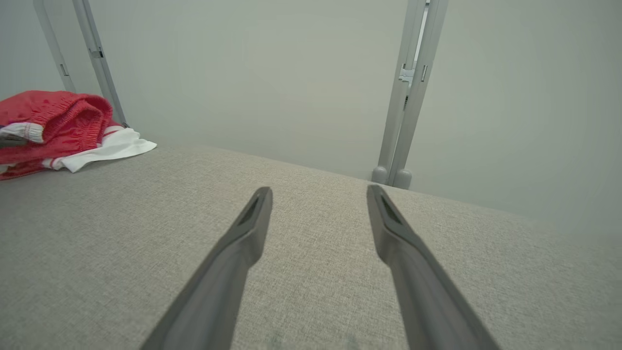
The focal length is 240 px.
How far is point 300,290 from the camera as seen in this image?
17.1 cm

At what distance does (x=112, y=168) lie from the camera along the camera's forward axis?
1.060ft

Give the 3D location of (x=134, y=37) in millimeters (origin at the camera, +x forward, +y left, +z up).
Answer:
(691, 524, 407)

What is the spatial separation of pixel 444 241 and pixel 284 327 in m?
0.16

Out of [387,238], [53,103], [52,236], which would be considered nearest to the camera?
[387,238]

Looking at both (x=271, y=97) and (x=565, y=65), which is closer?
(x=565, y=65)

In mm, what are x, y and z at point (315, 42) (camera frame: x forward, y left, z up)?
(545, -11, 301)

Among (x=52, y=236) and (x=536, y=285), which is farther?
(x=52, y=236)

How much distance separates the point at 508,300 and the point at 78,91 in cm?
111.5

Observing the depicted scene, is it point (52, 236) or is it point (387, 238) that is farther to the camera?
point (52, 236)

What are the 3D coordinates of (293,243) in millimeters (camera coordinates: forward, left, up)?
(211, 15, -63)

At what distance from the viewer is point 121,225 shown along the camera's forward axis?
8.86 inches

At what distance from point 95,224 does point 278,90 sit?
49.9 centimetres

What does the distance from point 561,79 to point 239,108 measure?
729 mm

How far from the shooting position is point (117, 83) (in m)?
0.80

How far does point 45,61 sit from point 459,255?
41.19 inches

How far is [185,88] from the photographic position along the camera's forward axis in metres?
0.72

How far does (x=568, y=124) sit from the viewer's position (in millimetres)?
450

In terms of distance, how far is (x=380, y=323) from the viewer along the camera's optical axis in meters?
0.15

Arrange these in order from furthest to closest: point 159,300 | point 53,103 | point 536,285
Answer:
point 53,103 > point 536,285 > point 159,300

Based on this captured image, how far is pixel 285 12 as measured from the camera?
53.6cm

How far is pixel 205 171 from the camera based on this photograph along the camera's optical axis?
326 millimetres

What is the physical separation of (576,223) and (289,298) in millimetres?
720
